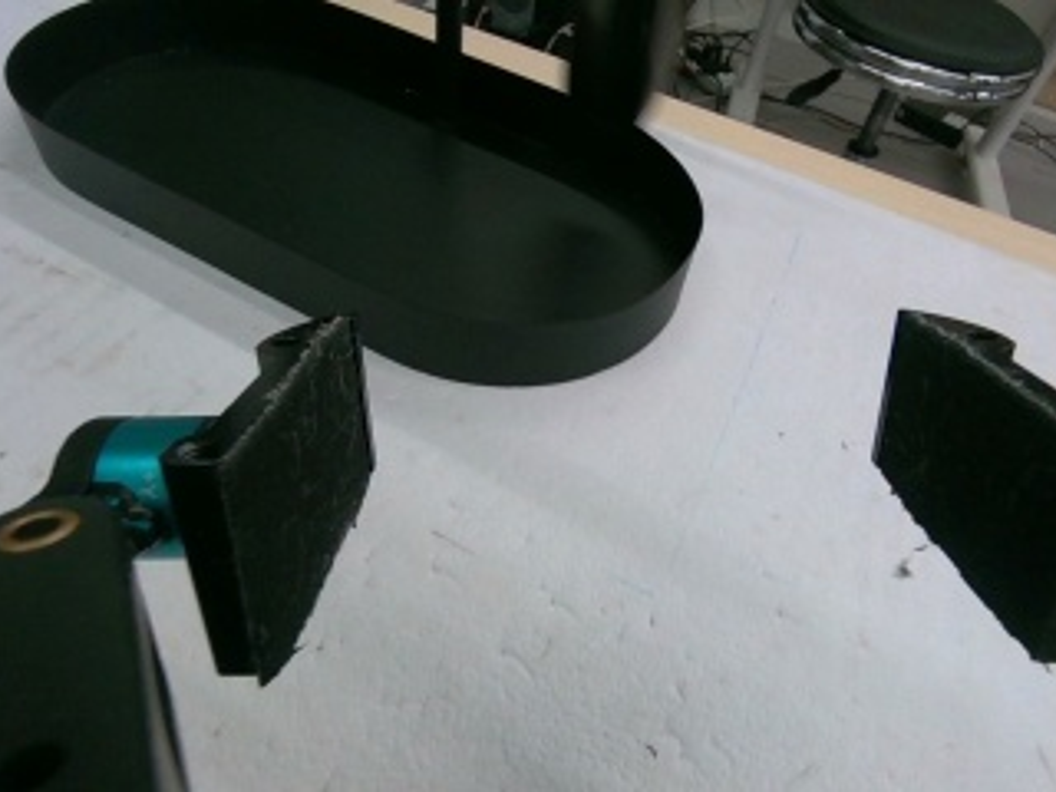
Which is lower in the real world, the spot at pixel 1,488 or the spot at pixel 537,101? spot at pixel 1,488
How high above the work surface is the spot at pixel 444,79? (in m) 0.022
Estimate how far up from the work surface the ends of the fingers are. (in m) 0.096
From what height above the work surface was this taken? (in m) 0.183
